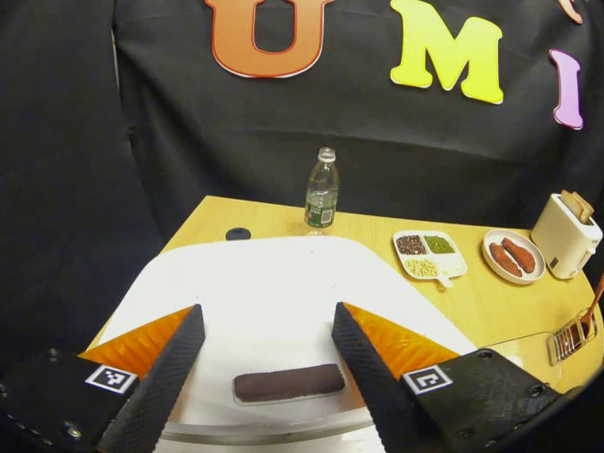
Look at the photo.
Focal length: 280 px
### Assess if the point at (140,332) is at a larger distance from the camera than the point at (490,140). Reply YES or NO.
NO

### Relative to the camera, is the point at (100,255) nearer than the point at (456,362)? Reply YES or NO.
NO

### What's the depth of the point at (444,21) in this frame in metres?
0.435

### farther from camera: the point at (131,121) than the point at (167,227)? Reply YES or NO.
NO

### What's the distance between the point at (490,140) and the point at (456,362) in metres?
0.793

